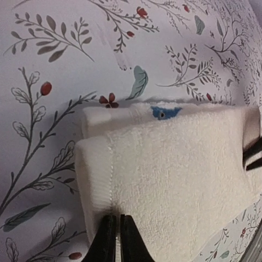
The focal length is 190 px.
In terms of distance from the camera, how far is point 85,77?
4.07 inches

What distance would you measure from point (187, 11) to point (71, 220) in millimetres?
222

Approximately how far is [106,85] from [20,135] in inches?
2.28

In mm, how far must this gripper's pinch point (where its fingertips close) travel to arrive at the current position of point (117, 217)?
3

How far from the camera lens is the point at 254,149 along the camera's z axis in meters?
0.180

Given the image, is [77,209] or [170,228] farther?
[170,228]

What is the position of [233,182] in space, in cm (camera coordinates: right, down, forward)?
(11.2, 5.5, 17.8)

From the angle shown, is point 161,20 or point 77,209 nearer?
point 77,209

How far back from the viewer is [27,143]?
0.273 feet

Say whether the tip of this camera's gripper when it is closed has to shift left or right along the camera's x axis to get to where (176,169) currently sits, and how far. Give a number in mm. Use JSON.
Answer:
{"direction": "right", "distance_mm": 38}

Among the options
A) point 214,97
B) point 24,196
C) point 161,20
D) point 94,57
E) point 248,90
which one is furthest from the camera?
point 248,90

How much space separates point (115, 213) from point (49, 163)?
1.81 inches

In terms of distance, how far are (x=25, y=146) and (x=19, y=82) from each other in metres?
0.033

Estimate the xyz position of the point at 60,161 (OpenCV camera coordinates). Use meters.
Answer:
(-0.037, 0.016, 0.092)

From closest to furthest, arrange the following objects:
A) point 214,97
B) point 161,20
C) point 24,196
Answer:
point 24,196, point 161,20, point 214,97

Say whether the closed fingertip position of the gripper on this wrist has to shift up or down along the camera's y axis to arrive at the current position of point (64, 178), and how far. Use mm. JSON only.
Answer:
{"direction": "up", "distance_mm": 25}

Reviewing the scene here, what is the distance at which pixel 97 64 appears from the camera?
108 mm

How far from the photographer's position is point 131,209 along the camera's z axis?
0.338ft

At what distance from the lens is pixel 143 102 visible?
126 millimetres

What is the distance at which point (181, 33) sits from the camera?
0.524ft

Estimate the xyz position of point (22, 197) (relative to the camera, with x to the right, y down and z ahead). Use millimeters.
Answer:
(-54, 34, 79)

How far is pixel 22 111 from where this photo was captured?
0.271ft

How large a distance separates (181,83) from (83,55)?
8.6 centimetres

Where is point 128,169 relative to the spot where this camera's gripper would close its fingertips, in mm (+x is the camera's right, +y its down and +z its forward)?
(5, -29, 10)

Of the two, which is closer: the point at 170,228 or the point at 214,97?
the point at 170,228

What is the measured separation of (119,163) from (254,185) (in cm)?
21.9

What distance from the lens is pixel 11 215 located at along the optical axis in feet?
0.245
